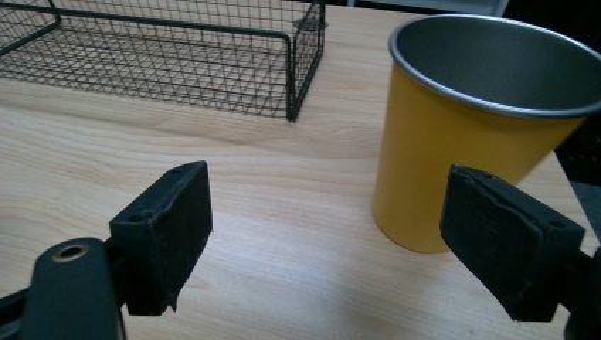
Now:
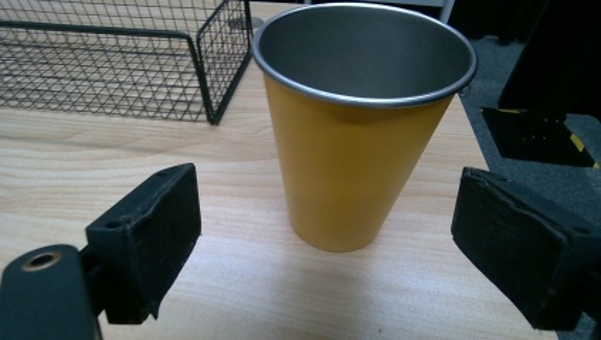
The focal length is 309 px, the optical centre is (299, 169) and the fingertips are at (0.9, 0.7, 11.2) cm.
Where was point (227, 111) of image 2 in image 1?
[302, 109]
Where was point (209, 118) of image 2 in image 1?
[289, 114]
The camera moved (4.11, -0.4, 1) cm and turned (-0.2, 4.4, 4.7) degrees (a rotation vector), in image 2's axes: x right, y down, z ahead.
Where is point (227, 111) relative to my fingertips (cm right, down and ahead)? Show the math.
Match in image 1: (302, 109)
Lens distortion: small
Without the rotation = (302, 109) rotated by (0.2, -4.4, -4.7) degrees = (273, 109)
Shift in x = 273 - 227 = 46 px
Pixels from centre = 273 - 299 = -26 px
Depth = (focal length × move right - pixels from centre × move ahead) / shift = (309 × 4.11 - (-26) × 1) / 46 = (1269.99 - (-26)) / 46 = 1295.99 / 46 = 28.2 cm
Right of the camera = (x - centre x) × depth / focal length = (227 - 299) × 28.2 / 309 = -6.6 cm
Down from the camera = (y - centre y) × depth / focal length = (111 - 169) × 28.2 / 309 = -5.3 cm
From the fingertips = (right, down, depth) - fingertips = (-6.6, -5.3, 28.2) - (0.9, 0.7, 11.2) = (-7.5, -6.0, 17.0) cm
Between the fingers? no
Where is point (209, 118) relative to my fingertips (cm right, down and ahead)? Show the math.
Match in image 1: (289, 114)
Lens distortion: small
Without the rotation = (289, 114) rotated by (0.2, -4.4, -4.7) degrees = (261, 115)
Shift in x = 261 - 209 = 52 px
Pixels from centre = 261 - 299 = -38 px
Depth = (focal length × move right - pixels from centre × move ahead) / shift = (309 × 4.11 - (-38) × 1) / 52 = (1269.99 - (-38)) / 52 = 1307.99 / 52 = 25.2 cm
Right of the camera = (x - centre x) × depth / focal length = (209 - 299) × 25.2 / 309 = -7.3 cm
Down from the camera = (y - centre y) × depth / focal length = (118 - 169) × 25.2 / 309 = -4.2 cm
From the fingertips = (right, down, depth) - fingertips = (-7.3, -4.2, 25.2) - (0.9, 0.7, 11.2) = (-8.2, -4.9, 14.0) cm
Between the fingers? no
